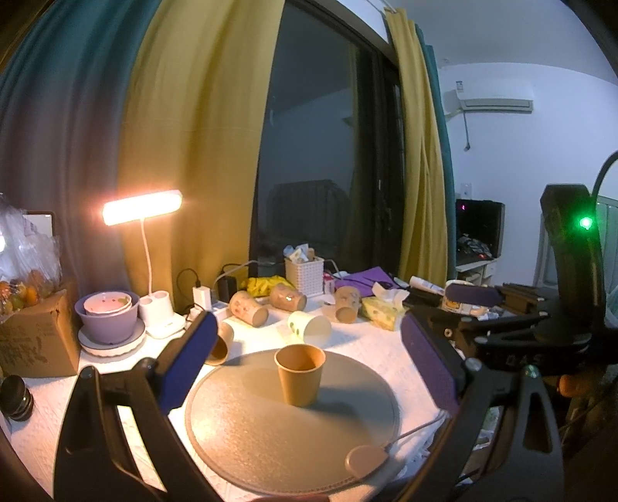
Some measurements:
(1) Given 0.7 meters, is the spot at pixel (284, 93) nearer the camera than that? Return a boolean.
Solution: False
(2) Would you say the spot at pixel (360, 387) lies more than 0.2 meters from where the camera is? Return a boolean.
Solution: True
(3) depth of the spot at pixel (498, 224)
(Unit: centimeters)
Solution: 151.8
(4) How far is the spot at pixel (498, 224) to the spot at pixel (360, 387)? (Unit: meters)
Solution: 1.983
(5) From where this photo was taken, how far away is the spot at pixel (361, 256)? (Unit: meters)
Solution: 1.451
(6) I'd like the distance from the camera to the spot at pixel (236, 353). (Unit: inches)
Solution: 16.7
